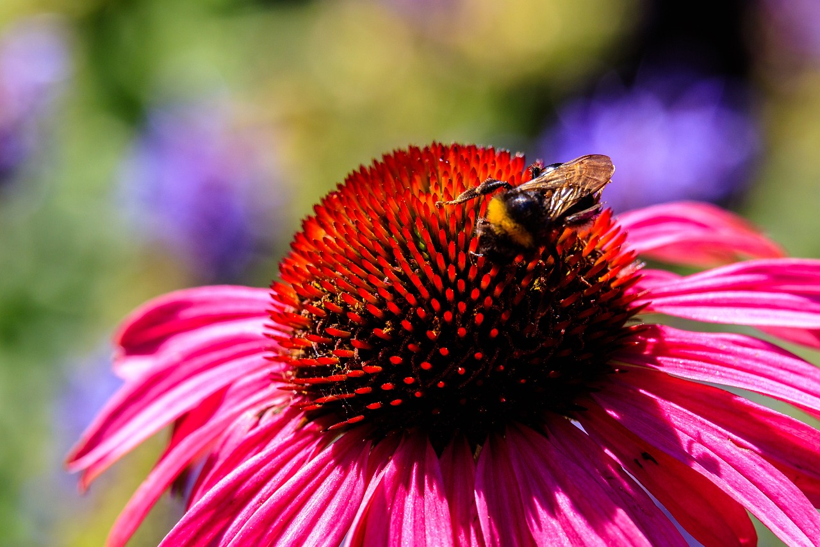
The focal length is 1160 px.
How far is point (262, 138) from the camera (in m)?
0.324
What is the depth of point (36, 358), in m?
0.251
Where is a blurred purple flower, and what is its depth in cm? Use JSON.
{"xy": [661, 139], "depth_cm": 25.9}
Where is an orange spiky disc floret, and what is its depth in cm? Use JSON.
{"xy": [442, 304], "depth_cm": 11.1}
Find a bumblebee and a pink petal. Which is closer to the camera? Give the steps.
Bumblebee: at (539, 207), depth ~ 10.7 cm
Pink petal: at (160, 405), depth ~ 12.8 cm
Compare the depths: 10.7 < 12.8
Closer to the camera: bumblebee
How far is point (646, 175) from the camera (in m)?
0.253
